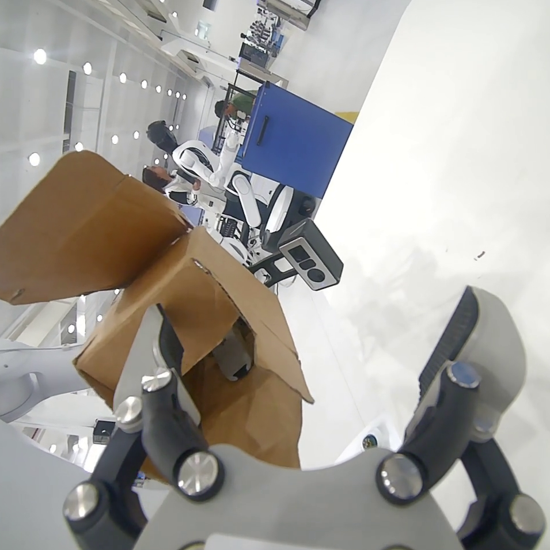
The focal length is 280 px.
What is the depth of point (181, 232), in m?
0.165
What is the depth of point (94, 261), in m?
0.128
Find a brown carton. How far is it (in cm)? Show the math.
Location: (89, 230)
Edge pixels: (22, 201), (298, 439)
Span in the image = √((298 - 22)² + (439 - 201)²) = 364 px
Real span ≈ 15.9 cm
Distance = focal length × real span / span in the image = 280 × 15.9 / 364 = 12.2 cm
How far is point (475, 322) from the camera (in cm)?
8.1
